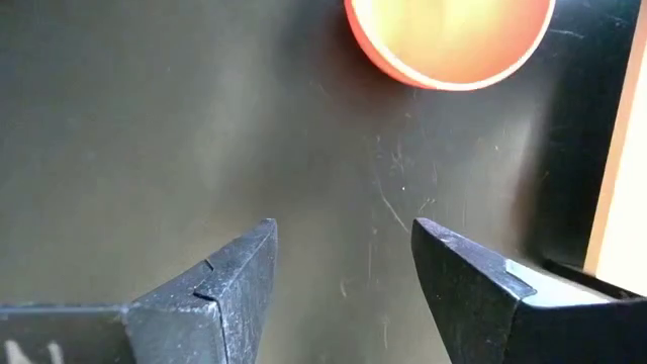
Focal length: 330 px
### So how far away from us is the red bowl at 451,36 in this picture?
About 27.5 cm

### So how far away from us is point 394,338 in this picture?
About 29.8 cm

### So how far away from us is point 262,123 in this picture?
About 26.1 cm

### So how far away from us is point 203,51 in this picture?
About 25.0 cm

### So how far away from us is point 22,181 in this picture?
About 22.9 cm

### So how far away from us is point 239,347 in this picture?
About 7.0 cm

